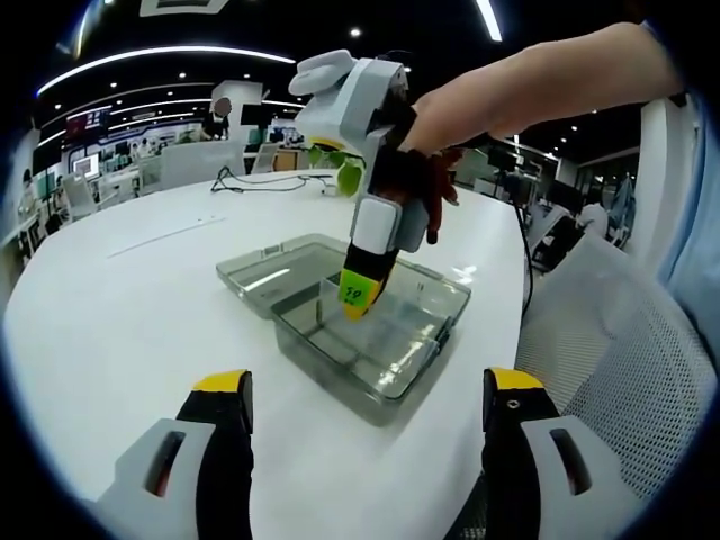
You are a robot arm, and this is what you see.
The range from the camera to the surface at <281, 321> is 16.0 cm.
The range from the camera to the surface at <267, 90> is 397.1 cm.
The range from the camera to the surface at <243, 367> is 16.4 cm.
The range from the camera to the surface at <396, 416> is 14.9 cm.
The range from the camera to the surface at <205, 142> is 83.2 cm.
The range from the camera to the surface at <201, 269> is 27.1 cm.
